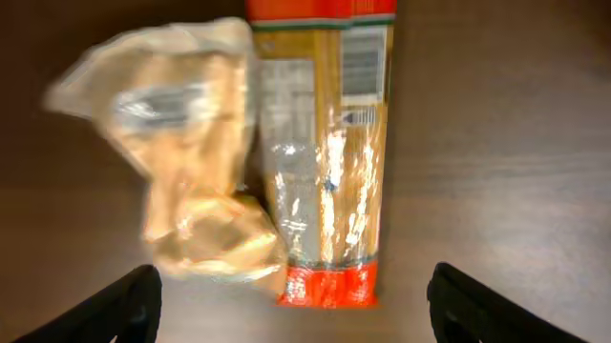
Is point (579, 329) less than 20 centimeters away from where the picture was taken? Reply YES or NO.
NO.
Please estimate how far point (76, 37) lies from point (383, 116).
24.1 centimeters.
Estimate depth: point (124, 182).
29.2 centimeters.
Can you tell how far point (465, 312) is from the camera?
7.8 centimeters.
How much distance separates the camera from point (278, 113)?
21.5 centimeters.
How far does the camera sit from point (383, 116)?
21.5 centimeters.
